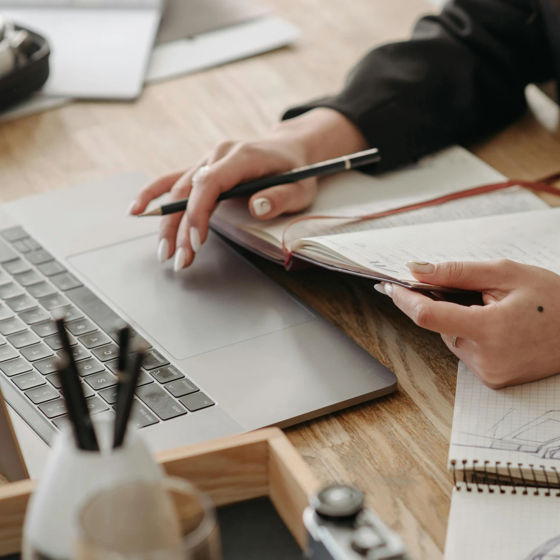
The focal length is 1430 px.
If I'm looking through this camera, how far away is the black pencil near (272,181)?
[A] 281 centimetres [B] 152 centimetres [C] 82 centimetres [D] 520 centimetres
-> C
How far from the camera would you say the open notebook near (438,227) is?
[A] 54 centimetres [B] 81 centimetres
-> B
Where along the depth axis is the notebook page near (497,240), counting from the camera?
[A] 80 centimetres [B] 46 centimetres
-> A
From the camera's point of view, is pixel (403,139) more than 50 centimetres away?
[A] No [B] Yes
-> B
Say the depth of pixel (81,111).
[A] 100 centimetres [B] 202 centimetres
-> A
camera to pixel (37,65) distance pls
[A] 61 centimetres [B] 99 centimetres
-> B
